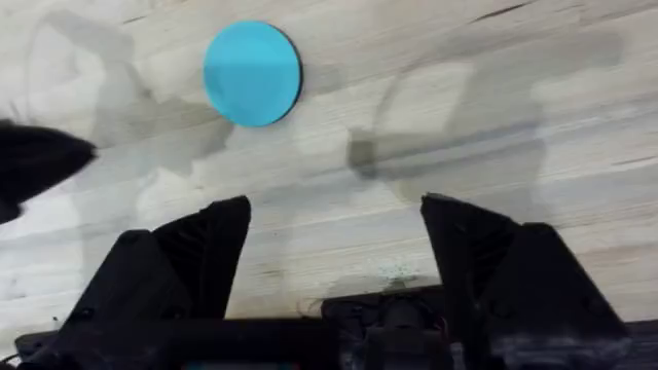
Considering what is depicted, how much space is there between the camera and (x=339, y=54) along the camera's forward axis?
1.326ft

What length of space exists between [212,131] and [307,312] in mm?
255

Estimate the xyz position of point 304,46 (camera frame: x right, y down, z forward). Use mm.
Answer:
(-31, -145, 409)

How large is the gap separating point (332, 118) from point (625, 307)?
1.220 feet

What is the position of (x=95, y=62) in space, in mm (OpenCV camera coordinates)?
(-294, -145, 463)

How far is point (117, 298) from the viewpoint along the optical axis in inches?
4.63

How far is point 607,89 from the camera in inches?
14.22

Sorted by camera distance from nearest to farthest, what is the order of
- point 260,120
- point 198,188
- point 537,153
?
point 537,153 < point 260,120 < point 198,188

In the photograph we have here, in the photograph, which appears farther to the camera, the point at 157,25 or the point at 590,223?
the point at 157,25

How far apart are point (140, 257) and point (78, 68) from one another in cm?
44.9

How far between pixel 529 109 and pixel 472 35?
9.4 cm

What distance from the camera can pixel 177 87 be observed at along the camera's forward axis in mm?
448

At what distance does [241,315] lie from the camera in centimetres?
49.7

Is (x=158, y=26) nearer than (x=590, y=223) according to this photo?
No

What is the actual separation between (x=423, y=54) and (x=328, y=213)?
20.3 centimetres

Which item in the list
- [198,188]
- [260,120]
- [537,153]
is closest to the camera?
[537,153]

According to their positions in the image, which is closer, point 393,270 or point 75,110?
point 393,270

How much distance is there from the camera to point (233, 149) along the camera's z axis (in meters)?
0.45

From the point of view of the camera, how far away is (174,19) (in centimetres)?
43.2

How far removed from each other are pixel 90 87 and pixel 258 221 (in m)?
0.27

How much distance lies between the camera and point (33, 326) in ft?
1.88

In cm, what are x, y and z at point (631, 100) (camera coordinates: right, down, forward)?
(28.5, -7.6, 35.9)

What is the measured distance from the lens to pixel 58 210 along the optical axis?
52.1 cm
